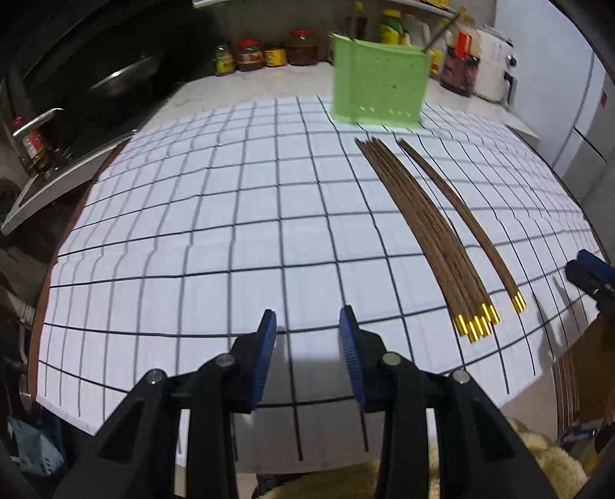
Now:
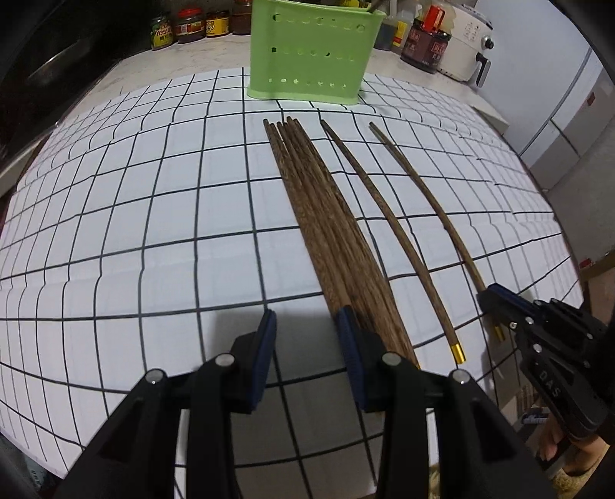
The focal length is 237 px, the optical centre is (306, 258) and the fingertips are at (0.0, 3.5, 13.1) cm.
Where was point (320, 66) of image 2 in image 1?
[389, 97]
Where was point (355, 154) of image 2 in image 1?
[430, 165]
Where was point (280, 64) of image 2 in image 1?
[359, 95]
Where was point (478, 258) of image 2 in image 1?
[522, 240]
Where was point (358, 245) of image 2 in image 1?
[442, 224]
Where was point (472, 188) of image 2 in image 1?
[513, 191]
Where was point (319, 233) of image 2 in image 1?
[416, 216]
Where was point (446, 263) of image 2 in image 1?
[500, 241]
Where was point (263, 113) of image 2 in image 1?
[352, 133]
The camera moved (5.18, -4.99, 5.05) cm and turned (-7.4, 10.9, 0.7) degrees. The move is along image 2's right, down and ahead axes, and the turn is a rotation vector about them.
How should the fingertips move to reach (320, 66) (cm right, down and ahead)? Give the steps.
In image 1: (389, 97)
Lens distortion: too large to triangulate
Depth ≈ 19.9 cm
Right of the camera ≈ 1.5 cm
Down from the camera ≈ -21.5 cm
From the fingertips = (right, down, depth) - fingertips = (1.5, -21.5, 19.9) - (0.0, 3.5, 13.1) = (1.5, -25.0, 6.8) cm
Between the fingers? no
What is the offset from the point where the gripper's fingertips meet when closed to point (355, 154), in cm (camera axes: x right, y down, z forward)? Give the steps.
In image 1: (430, 165)
Lens distortion: too large to triangulate
Depth ≈ 20.2 cm
Right of the camera ≈ 4.5 cm
Down from the camera ≈ -9.7 cm
From the fingertips = (right, down, depth) - fingertips = (4.5, -9.7, 20.2) - (0.0, 3.5, 13.1) = (4.5, -13.2, 7.1) cm
Between the fingers? no
